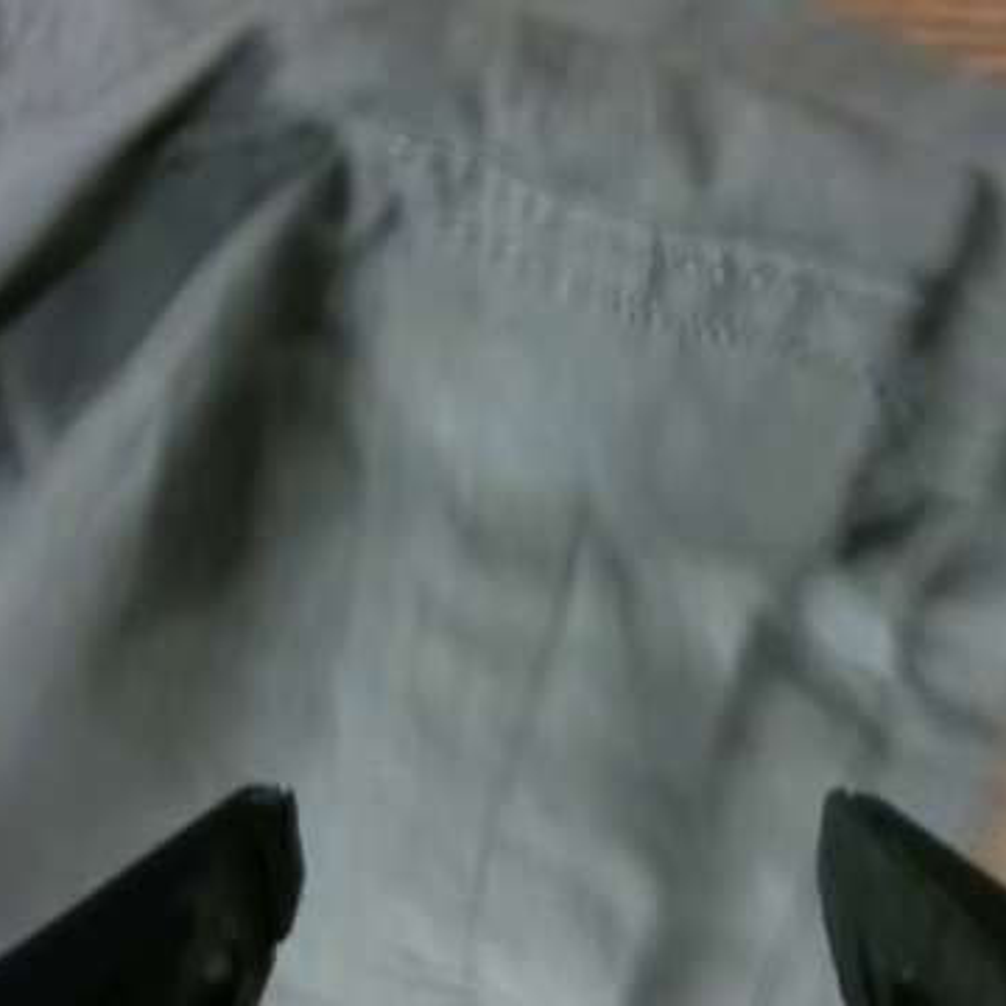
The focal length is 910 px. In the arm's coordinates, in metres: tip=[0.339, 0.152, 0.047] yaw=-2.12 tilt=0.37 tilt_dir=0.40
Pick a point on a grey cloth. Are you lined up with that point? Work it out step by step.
Grey cloth: pixel (434, 437)
Where the gripper would land: (660, 650)
Gap right in the picture ≈ -0.040 m
Gap up in the picture ≈ 0.032 m
Picture right, in the arm's axes = (cos(yaw), sin(yaw)) = (cos(-2.12), sin(-2.12)) = (-0.522, -0.853)
Picture up, in the arm's axes = (-sin(yaw), cos(yaw)) = (0.853, -0.522)
Move = gap right * picture right + gap up * picture up = -0.040 * (-0.522, -0.853) + 0.032 * (0.853, -0.522) = (0.048, 0.017) m
Goal = tip + move = (0.339, 0.152) + (0.048, 0.017) = (0.387, 0.169) m
Distance to move = sqrt(0.048^2 + 0.017^2) = 0.051 m
Lined up (within 0.02 m)? 0.051 >= 0.02, so no
